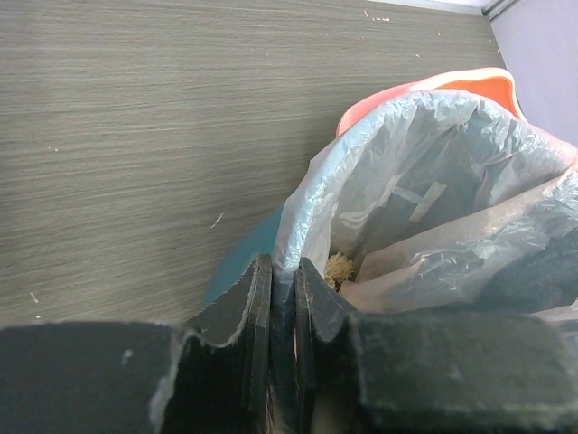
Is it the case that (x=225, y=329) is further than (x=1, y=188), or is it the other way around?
(x=1, y=188)

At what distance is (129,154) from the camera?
1.242 ft

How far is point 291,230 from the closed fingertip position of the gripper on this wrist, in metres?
0.024

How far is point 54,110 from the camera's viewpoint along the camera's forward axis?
1.174 feet

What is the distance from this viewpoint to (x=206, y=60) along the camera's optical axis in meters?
0.444

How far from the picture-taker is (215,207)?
404 mm

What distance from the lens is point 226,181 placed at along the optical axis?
417mm

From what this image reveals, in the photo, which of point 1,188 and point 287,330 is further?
point 1,188

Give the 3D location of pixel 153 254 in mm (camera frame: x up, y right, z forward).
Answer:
(-37, -140, 365)

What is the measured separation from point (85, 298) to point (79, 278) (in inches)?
0.81

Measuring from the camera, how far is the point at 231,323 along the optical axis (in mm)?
76

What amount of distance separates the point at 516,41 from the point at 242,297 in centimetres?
90.2

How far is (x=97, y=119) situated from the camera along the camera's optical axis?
37.3 centimetres

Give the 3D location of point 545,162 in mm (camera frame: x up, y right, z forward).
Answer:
(34, 152, 208)

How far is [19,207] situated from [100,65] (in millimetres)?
176

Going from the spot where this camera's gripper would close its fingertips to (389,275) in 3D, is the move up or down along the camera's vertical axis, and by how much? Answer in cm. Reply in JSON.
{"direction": "down", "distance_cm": 3.0}

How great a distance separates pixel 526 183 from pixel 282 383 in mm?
200

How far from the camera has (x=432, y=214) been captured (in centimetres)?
27.2

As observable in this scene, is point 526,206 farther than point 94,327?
Yes

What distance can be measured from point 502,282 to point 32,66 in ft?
1.567

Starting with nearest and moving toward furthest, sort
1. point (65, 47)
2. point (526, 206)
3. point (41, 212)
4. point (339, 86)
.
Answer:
point (526, 206)
point (41, 212)
point (65, 47)
point (339, 86)

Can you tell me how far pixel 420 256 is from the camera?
0.913ft

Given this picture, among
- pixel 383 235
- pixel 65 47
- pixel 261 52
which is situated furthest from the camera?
pixel 261 52

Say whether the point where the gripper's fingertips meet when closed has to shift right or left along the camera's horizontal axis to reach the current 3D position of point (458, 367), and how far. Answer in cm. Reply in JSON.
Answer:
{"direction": "right", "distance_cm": 1.8}

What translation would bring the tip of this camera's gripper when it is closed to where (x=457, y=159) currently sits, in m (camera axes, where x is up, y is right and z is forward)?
(0.056, 0.111, 0.077)

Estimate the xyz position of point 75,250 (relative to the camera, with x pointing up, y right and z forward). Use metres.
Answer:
(-0.030, -0.206, 0.337)

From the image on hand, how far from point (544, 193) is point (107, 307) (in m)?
0.367
